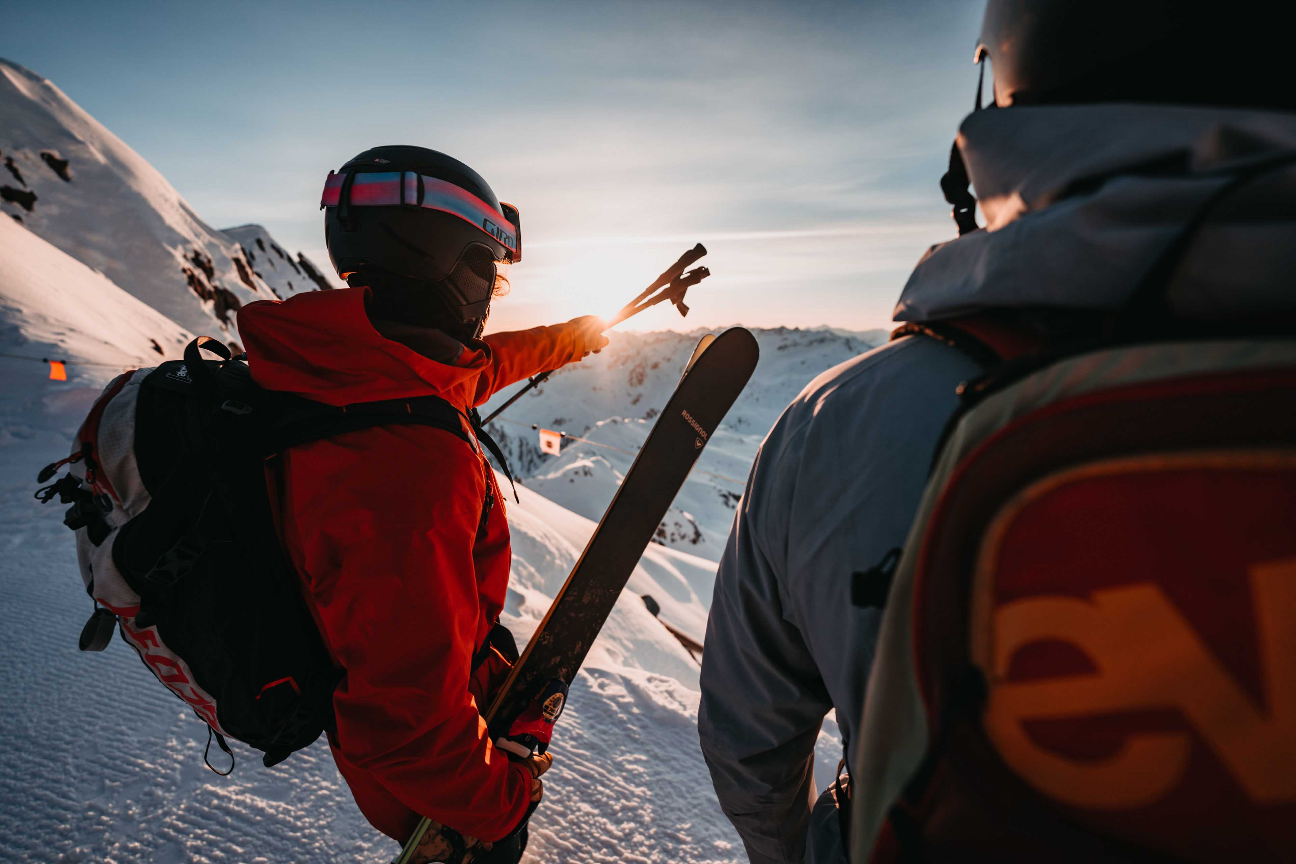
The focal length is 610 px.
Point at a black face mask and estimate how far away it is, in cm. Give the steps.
Pixel: (417, 304)
Edge pixels: (348, 279), (484, 327)
Size in the image = sqrt((484 - 348)**2 + (327 - 279)**2) = 144 px
Actual size ~ 21.4 cm
Depth = focal length * actual size / size in the image = 610 * 21.4 / 144 = 90.7 cm
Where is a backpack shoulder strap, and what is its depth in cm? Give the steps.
Pixel: (377, 413)
Edge pixels: (279, 419), (494, 439)
Size in the image = sqrt((494 - 279)**2 + (439 - 419)**2) = 216 px
Actual size ~ 25.6 cm
Depth = focal length * actual size / size in the image = 610 * 25.6 / 216 = 72.3 cm
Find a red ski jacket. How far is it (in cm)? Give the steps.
Pixel: (398, 553)
Edge pixels: (359, 289), (441, 821)
Size in the image = sqrt((441 - 359)**2 + (821 - 289)**2) = 538 px
Actual size ~ 63.4 cm
Depth = focal length * actual size / size in the image = 610 * 63.4 / 538 = 71.9 cm
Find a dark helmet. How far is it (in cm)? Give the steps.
Pixel: (421, 225)
Edge pixels: (325, 182), (517, 259)
Size in the image = sqrt((517 - 325)**2 + (259 - 182)**2) = 207 px
Actual size ~ 31.9 cm
Depth = focal length * actual size / size in the image = 610 * 31.9 / 207 = 94.0 cm
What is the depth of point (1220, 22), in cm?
43.1
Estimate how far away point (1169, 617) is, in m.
0.347
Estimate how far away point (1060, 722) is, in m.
0.368
